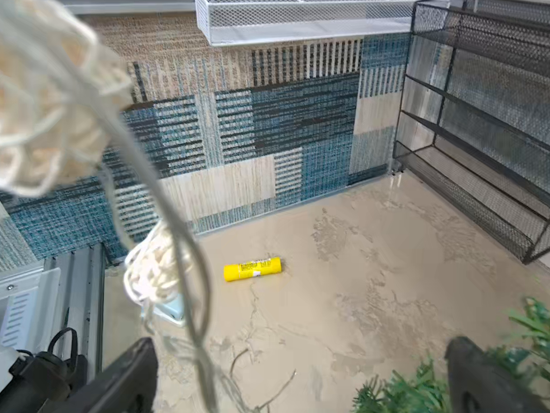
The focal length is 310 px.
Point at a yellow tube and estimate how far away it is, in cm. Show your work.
Pixel: (251, 269)
Edges: (223, 274), (281, 264)
Apparent size = sqrt((281 - 223)^2 + (274 - 264)^2) = 59 px
Physical size: about 10.0 cm
Depth = focal length * physical size / apparent size = 310 * 10.0 / 59 = 52.5 cm
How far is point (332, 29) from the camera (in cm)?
50.8
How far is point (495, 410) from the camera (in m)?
0.07
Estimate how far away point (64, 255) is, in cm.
57.3
